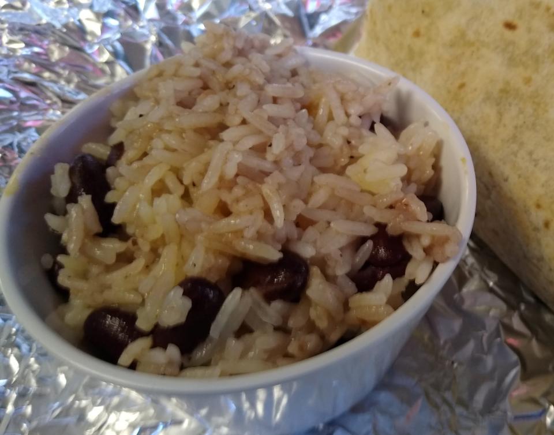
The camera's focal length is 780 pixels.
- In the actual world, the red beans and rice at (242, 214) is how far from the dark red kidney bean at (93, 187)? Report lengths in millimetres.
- About 31 millimetres.
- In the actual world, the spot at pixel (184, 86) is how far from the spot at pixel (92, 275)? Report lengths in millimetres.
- About 40 millimetres.
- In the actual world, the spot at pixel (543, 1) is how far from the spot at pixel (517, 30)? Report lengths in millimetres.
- About 7 millimetres.
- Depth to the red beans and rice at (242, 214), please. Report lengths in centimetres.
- It's roughly 13.5 centimetres from the lens.
